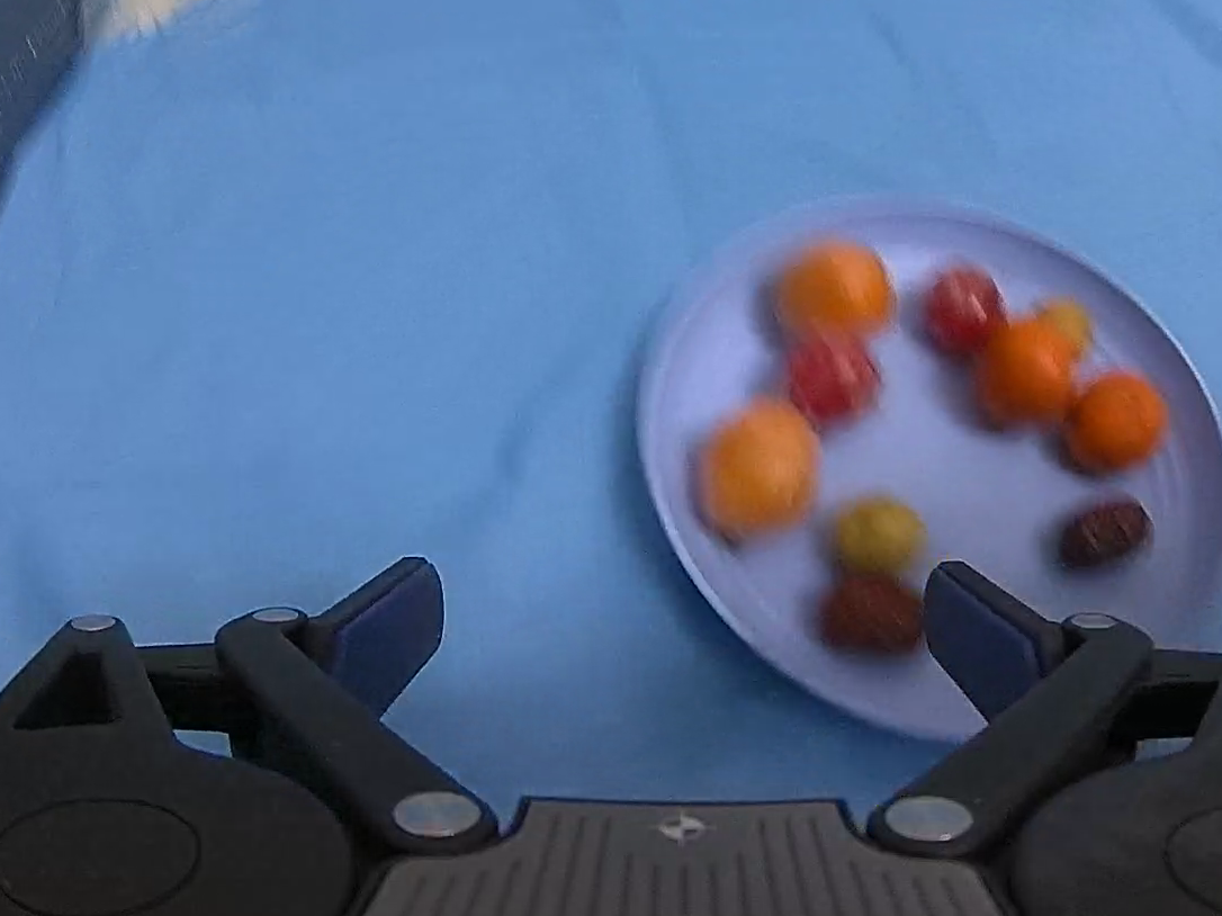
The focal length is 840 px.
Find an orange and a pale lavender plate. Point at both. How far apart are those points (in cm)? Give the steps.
Orange: at (758, 461), depth ≈ 23.2 cm
Pale lavender plate: at (996, 497), depth ≈ 25.8 cm
Gap in the image plane ≈ 8.2 cm
Depth gap = 25.8 − 23.2 = 2.6 cm
Straight-line distance = √(gap in the image plane² + depth gap²) = √(8.2² + 2.6²) = 8.6 cm
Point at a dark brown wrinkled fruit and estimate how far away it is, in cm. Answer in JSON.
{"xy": [1115, 528], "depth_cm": 23.4}
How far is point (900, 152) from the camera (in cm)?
36.4
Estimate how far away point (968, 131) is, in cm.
37.6
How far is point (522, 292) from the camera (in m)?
0.308
